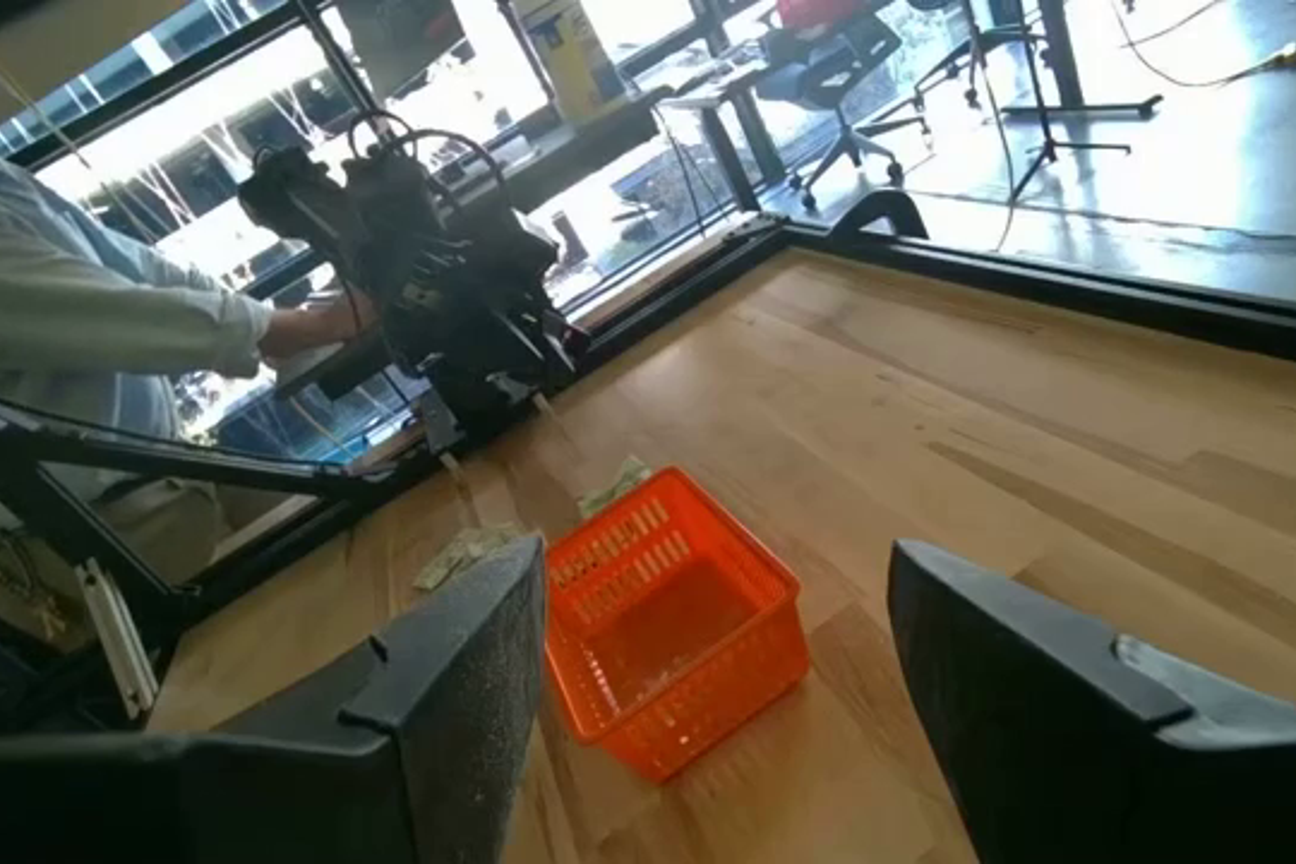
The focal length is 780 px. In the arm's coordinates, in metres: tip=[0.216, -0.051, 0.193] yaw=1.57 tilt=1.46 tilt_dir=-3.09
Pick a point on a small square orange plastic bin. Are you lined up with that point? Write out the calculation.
Small square orange plastic bin: pixel (675, 639)
Spot straight below the gripper: below the picture
Gap right in the picture ~ -0.104 m
Gap up in the picture ~ 0.233 m
Picture right, in the arm's axes = (cos(yaw), sin(yaw)) = (cos(1.57), sin(1.57)) = (0.001, 1.000)
Picture up, in the arm's axes = (-sin(yaw), cos(yaw)) = (-1.000, 0.001)
Move = gap right * picture right + gap up * picture up = -0.104 * (0.001, 1.000) + 0.233 * (-1.000, 0.001) = (-0.233, -0.104) m
Goal = tip + move = (0.216, -0.051) + (-0.233, -0.104) = (-0.017, -0.155) m
Distance to move = sqrt((-0.233)**2 + (-0.104)**2) = 0.255 m
Lined up (within 0.02 m)? 0.255 >= 0.02, so no
